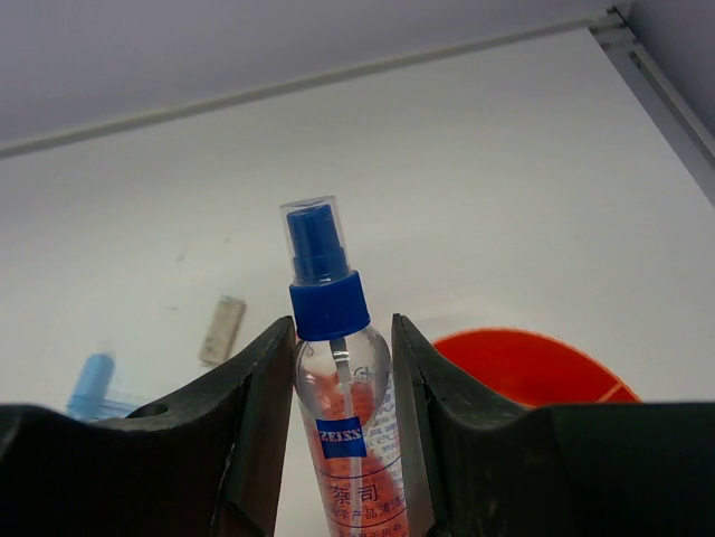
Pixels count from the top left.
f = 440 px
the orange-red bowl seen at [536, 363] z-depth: 229 millimeters
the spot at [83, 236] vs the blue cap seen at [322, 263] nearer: the blue cap seen at [322, 263]
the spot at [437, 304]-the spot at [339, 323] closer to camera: the spot at [339, 323]
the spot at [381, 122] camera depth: 447 millimeters
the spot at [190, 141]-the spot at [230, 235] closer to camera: the spot at [230, 235]
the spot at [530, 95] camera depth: 436 millimeters
